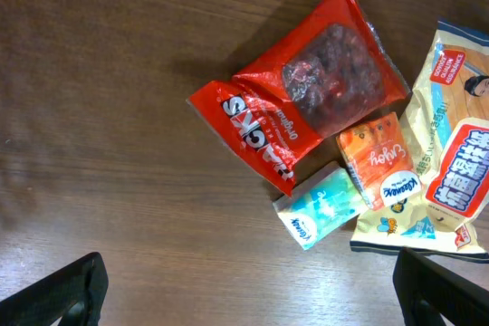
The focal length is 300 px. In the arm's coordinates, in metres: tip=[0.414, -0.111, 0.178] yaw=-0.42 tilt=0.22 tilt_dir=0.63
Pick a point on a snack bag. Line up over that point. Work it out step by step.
Snack bag: pixel (322, 78)
Where the gripper would land: (229, 147)
Gap right in the picture ~ 0.073 m
Gap up in the picture ~ 0.063 m
Picture right, in the arm's axes = (cos(yaw), sin(yaw)) = (cos(-0.42), sin(-0.42)) = (0.913, -0.408)
Picture up, in the arm's axes = (-sin(yaw), cos(yaw)) = (0.408, 0.913)
Move = gap right * picture right + gap up * picture up = 0.073 * (0.913, -0.408) + 0.063 * (0.408, 0.913) = (0.092, 0.028) m
Goal = tip + move = (0.414, -0.111) + (0.092, 0.028) = (0.506, -0.083) m
Distance to move = sqrt(0.092**2 + 0.028**2) = 0.096 m
Already lined up (within 0.02 m)? 0.096 >= 0.02, so no
